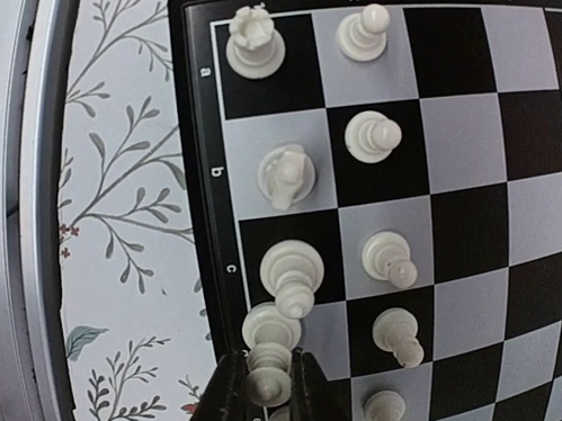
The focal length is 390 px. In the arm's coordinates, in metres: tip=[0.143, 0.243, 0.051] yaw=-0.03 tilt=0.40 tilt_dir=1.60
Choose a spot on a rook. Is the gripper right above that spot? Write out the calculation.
Rook: at (256, 41)
Going straight down, the gripper lands at: (267, 335)
Gap right in the picture ≈ -0.001 m
Gap up in the picture ≈ 0.084 m
Picture right, in the arm's axes = (cos(yaw), sin(yaw)) = (cos(-0.03), sin(-0.03)) = (1.000, -0.030)
Picture up, in the arm's axes = (-sin(yaw), cos(yaw)) = (0.030, 1.000)
Move = gap right · picture right + gap up · picture up = -0.001 · (1.000, -0.030) + 0.084 · (0.030, 1.000) = (0.002, 0.084) m
Target = tip + move = (0.143, 0.243) + (0.002, 0.084) = (0.145, 0.327) m
Length of the move = √(0.002² + 0.084²) = 0.084 m
Lined up (within 0.02 m)? 0.084 ≥ 0.02, so no
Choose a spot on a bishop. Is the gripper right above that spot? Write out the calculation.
Bishop: at (292, 270)
Going straight down, the gripper lands at: (267, 335)
Gap right in the picture ≈ 0.007 m
Gap up in the picture ≈ 0.022 m
Picture right, in the arm's axes = (cos(yaw), sin(yaw)) = (cos(-0.03), sin(-0.03)) = (1.000, -0.030)
Picture up, in the arm's axes = (-sin(yaw), cos(yaw)) = (0.030, 1.000)
Move = gap right · picture right + gap up · picture up = 0.007 · (1.000, -0.030) + 0.022 · (0.030, 1.000) = (0.008, 0.022) m
Target = tip + move = (0.143, 0.243) + (0.008, 0.022) = (0.151, 0.265) m
Length of the move = √(0.008² + 0.022²) = 0.023 m
Lined up (within 0.02 m)? 0.023 ≥ 0.02, so no
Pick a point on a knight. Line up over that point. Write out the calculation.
Knight: at (287, 175)
Going straight down, the gripper lands at: (267, 335)
Gap right in the picture ≈ 0.006 m
Gap up in the picture ≈ 0.050 m
Picture right, in the arm's axes = (cos(yaw), sin(yaw)) = (cos(-0.03), sin(-0.03)) = (1.000, -0.030)
Picture up, in the arm's axes = (-sin(yaw), cos(yaw)) = (0.030, 1.000)
Move = gap right · picture right + gap up · picture up = 0.006 · (1.000, -0.030) + 0.050 · (0.030, 1.000) = (0.007, 0.050) m
Target = tip + move = (0.143, 0.243) + (0.007, 0.050) = (0.150, 0.293) m
Length of the move = √(0.007² + 0.050²) = 0.050 m
Lined up before moving (within 0.02 m)? 0.050 ≥ 0.02, so no
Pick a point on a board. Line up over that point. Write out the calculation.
Board: at (484, 186)
Going straight down, the gripper lands at: (267, 335)
Gap right in the picture ≈ 0.076 m
Gap up in the picture ≈ 0.044 m
Picture right, in the arm's axes = (cos(yaw), sin(yaw)) = (cos(-0.03), sin(-0.03)) = (1.000, -0.030)
Picture up, in the arm's axes = (-sin(yaw), cos(yaw)) = (0.030, 1.000)
Move = gap right · picture right + gap up · picture up = 0.076 · (1.000, -0.030) + 0.044 · (0.030, 1.000) = (0.077, 0.042) m
Target = tip + move = (0.143, 0.243) + (0.077, 0.042) = (0.220, 0.285) m
Length of the move = √(0.077² + 0.042²) = 0.088 m
Lined up before moving (within 0.02 m)? 0.088 ≥ 0.02, so no
